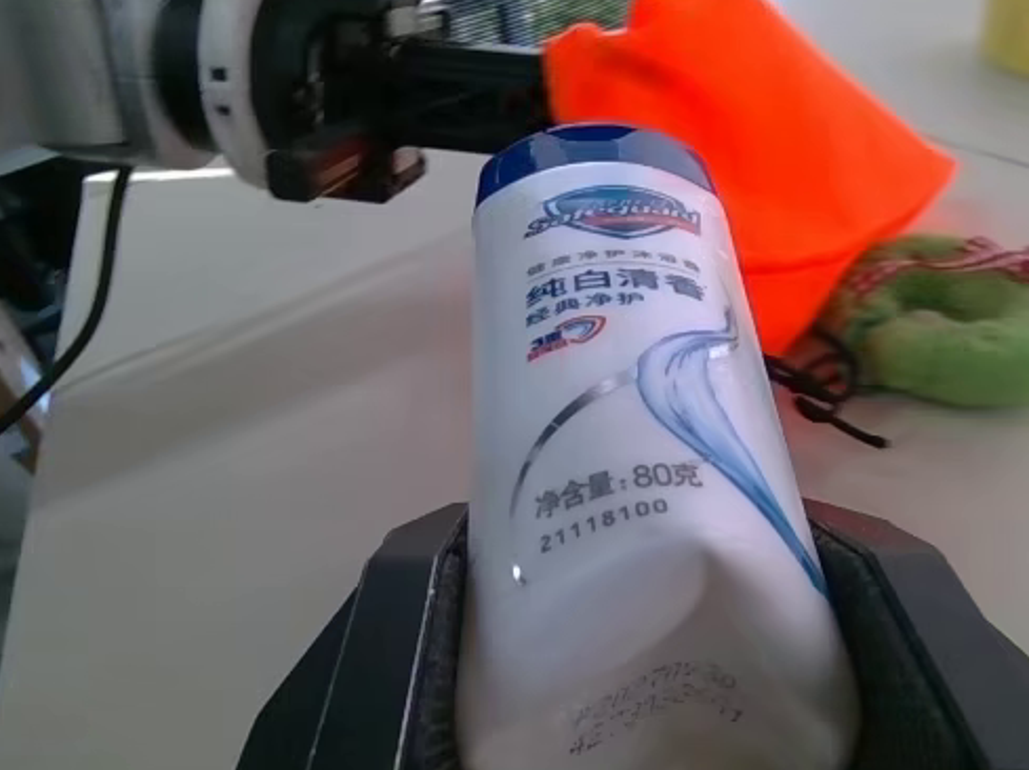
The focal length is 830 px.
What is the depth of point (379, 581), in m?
0.075
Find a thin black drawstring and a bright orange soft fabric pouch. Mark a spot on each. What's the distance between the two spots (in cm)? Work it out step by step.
Thin black drawstring: pixel (823, 381), depth ≈ 23.2 cm
Bright orange soft fabric pouch: pixel (819, 175), depth ≈ 22.9 cm
Difference in the image plane ≈ 5.7 cm
Depth difference = 23.2 − 22.9 = 0.3 cm
Total distance = √(difference in the image plane² + depth difference²) = √(5.7² + 0.3²) = 5.7 cm
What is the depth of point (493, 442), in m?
0.086
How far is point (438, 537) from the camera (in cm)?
8.3
